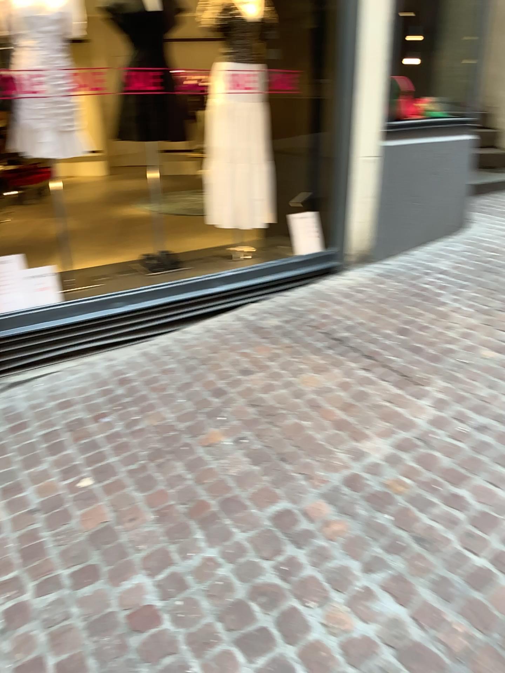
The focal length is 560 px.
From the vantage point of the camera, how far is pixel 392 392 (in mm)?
2627

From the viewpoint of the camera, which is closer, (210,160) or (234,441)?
(234,441)

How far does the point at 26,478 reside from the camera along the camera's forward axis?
7.46ft

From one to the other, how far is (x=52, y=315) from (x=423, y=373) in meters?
2.01

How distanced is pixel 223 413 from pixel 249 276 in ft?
4.73

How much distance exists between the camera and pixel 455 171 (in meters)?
4.52

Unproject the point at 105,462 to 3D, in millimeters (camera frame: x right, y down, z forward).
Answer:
(-609, 556, 2328)

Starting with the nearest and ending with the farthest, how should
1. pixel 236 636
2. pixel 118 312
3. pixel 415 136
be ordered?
pixel 236 636
pixel 118 312
pixel 415 136

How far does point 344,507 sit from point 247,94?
2.83m

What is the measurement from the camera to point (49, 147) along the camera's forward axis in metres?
3.03

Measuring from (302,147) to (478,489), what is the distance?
2.92 meters

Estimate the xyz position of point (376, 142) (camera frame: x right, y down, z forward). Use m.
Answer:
(0.89, -1.34, 4.00)

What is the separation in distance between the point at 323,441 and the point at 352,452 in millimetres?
135

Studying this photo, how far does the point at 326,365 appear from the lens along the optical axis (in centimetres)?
289

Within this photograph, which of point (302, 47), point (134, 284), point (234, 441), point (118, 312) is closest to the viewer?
point (234, 441)

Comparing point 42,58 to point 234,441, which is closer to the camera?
point 234,441

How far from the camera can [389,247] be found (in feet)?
14.0

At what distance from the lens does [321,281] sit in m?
3.96

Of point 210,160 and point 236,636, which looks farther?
point 210,160

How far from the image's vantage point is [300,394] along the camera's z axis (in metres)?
2.68

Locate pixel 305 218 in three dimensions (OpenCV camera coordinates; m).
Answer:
(0.39, -0.80, 4.02)

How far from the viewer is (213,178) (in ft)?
12.2

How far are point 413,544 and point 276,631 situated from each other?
1.75 ft
